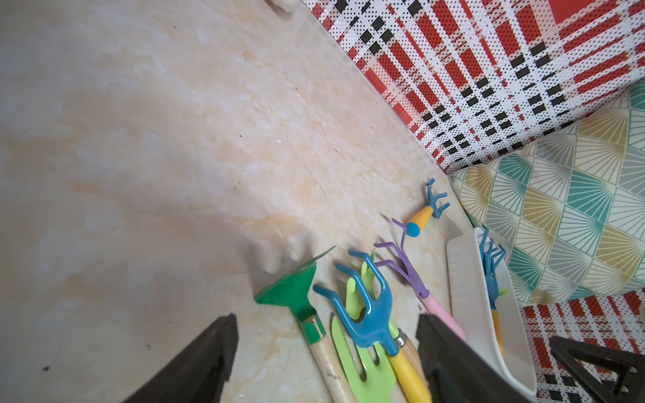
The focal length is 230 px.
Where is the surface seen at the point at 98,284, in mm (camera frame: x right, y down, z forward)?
(-135, 47, 133)

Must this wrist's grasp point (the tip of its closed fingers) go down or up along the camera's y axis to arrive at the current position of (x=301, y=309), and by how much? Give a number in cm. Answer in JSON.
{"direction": "down", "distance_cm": 4.4}

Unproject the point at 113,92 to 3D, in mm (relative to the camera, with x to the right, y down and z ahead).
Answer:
(-162, -77, 172)

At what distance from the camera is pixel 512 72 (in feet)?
1.663

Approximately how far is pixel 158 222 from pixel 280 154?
137mm

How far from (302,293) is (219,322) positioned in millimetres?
134

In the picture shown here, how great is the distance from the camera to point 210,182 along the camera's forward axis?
0.198m

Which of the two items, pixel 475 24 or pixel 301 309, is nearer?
pixel 301 309

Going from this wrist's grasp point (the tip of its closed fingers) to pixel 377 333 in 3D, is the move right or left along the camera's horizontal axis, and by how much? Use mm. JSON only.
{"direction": "right", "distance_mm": 54}

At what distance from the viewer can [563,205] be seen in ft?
1.657

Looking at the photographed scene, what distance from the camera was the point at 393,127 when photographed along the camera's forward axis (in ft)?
1.697

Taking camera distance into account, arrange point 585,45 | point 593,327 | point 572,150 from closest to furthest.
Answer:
point 585,45 → point 572,150 → point 593,327

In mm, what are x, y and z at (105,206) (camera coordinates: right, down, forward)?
(-144, 4, 147)

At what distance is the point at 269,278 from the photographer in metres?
0.204

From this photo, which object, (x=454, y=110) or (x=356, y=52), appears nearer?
(x=356, y=52)

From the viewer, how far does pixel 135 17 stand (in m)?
0.203

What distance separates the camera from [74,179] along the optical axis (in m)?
0.142

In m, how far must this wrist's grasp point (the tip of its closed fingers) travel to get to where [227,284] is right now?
0.115

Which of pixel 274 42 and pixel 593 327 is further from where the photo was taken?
pixel 593 327

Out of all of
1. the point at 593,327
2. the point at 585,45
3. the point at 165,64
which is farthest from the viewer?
the point at 593,327

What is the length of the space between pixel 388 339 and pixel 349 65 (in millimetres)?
467

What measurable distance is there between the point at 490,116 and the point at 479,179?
15.5 centimetres

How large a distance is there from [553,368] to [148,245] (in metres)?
0.918

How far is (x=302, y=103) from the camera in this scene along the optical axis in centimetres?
32.6

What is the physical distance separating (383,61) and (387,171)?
29.0cm

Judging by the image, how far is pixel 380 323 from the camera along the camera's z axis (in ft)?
0.791

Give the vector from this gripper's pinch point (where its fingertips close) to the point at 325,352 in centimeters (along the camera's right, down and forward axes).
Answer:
(-0.1, 7.2, 9.8)
